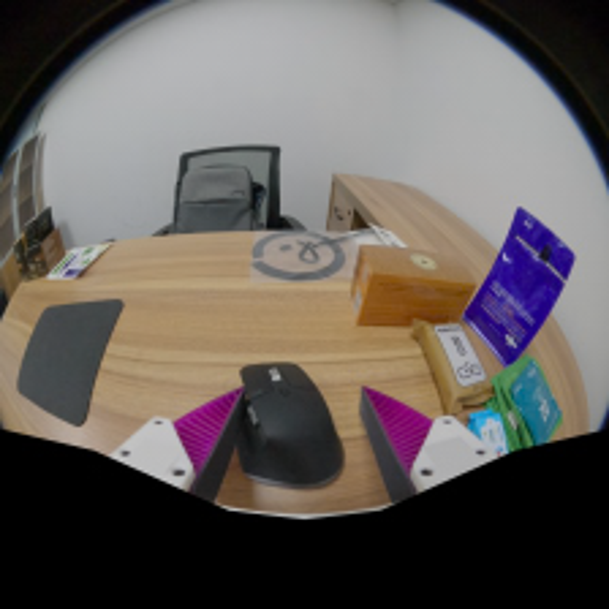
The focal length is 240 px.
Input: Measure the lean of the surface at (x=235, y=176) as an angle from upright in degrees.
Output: 17
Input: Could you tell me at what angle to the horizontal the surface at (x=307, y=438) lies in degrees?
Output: 38
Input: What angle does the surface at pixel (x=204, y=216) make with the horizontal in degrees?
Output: 60
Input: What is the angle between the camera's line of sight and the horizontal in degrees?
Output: 42
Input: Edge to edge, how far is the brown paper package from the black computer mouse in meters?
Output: 0.110
